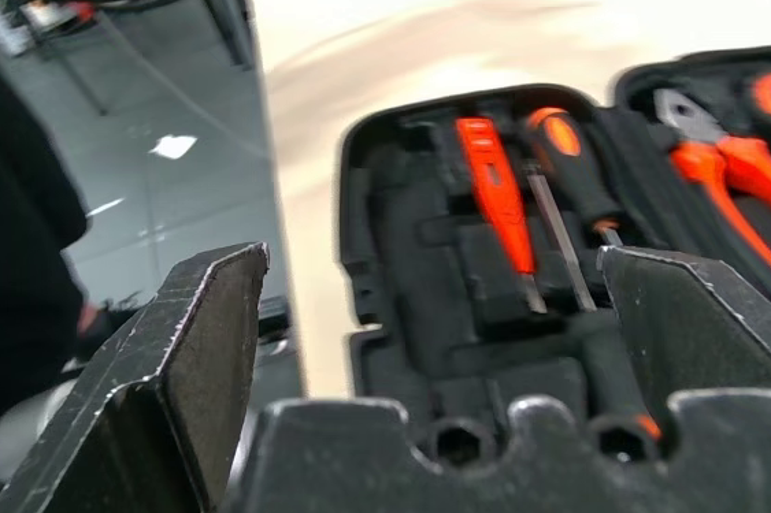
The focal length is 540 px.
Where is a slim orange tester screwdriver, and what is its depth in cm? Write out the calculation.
Pixel: (495, 189)
Opposite edges: (487, 220), (524, 210)
Size in the image = √((524 - 487)² + (220 - 210)²) = 38 px
Real size ≈ 1.8 cm
Depth = focal length × real size / size in the image = 540 × 1.8 / 38 = 25.6 cm
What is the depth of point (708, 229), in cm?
22.6
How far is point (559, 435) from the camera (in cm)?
4.8
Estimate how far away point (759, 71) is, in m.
0.288
